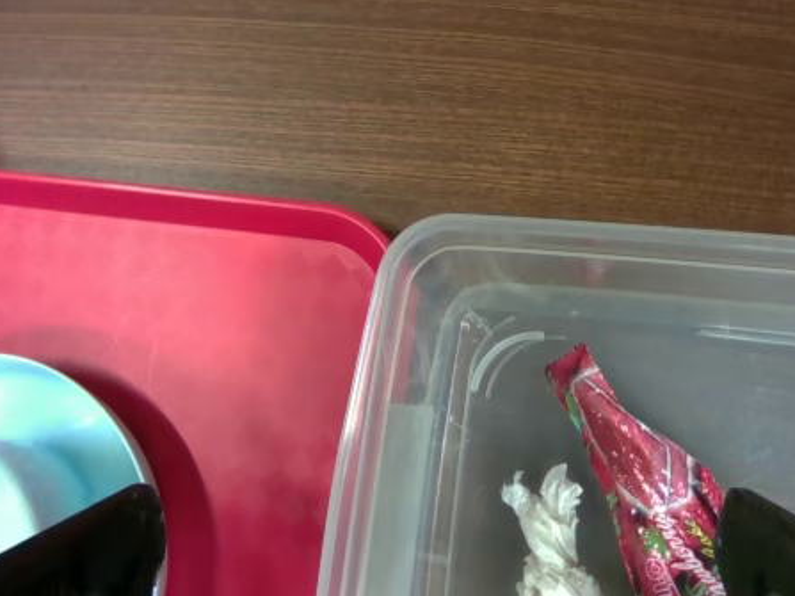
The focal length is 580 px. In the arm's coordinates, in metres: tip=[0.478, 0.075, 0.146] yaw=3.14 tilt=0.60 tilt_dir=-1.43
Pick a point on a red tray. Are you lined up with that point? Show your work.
Red tray: pixel (185, 296)
Spot straight below the gripper: (477, 445)
Offset right in the image ≈ -0.137 m
Offset up in the image ≈ 0.066 m
Image right, in the arm's axes = (cos(yaw), sin(yaw)) = (cos(3.14), sin(3.14)) = (-1.000, 0.002)
Image up, in the arm's axes = (-sin(yaw), cos(yaw)) = (-0.002, -1.000)
Move = offset right × image right + offset up × image up = -0.137 × (-1.000, 0.002) + 0.066 × (-0.002, -1.000) = (0.137, -0.066) m
Target = tip + move = (0.478, 0.075) + (0.137, -0.066) = (0.615, 0.009) m
Length of the move = √(0.137² + (-0.066)²) = 0.152 m
Lined up (within 0.02 m)? 0.152 ≥ 0.02, so no
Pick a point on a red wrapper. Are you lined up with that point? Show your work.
Red wrapper: pixel (664, 491)
Spot straight below the gripper: (477, 445)
Offset right in the image ≈ 0.070 m
Offset up in the image ≈ -0.015 m
Image right, in the arm's axes = (cos(yaw), sin(yaw)) = (cos(3.14), sin(3.14)) = (-1.000, 0.002)
Image up, in the arm's axes = (-sin(yaw), cos(yaw)) = (-0.002, -1.000)
Move = offset right × image right + offset up × image up = 0.070 × (-1.000, 0.002) + (-0.015) × (-0.002, -1.000) = (-0.070, 0.015) m
Target = tip + move = (0.478, 0.075) + (-0.070, 0.015) = (0.408, 0.090) m
Length of the move = √((-0.070)² + 0.015²) = 0.072 m
Lined up (within 0.02 m)? 0.072 ≥ 0.02, so no
